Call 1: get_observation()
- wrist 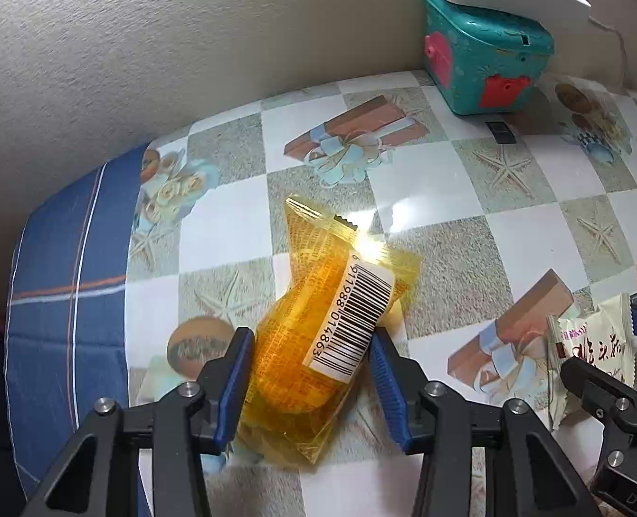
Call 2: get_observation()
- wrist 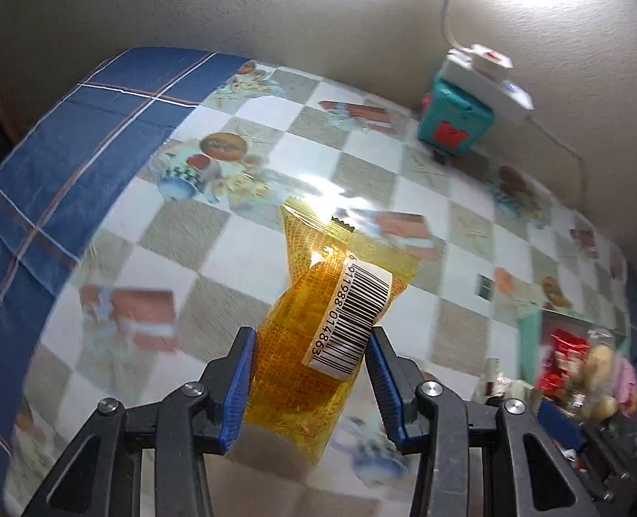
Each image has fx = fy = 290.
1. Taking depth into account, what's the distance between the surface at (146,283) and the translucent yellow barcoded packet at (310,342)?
156 mm.
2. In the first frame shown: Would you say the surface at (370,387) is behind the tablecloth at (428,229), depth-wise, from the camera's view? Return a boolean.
False
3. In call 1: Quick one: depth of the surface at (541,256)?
141 mm.
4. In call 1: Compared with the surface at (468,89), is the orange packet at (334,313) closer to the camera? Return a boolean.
True
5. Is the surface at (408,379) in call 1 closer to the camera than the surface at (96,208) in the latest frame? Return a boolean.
True
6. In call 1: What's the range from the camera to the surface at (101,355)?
166 mm.
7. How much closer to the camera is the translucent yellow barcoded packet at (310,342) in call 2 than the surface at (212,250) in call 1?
70 mm.
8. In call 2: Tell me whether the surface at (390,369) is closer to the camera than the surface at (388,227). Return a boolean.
True
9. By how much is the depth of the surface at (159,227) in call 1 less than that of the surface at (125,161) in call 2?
46 mm.
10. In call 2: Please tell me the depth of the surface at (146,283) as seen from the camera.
196 mm.
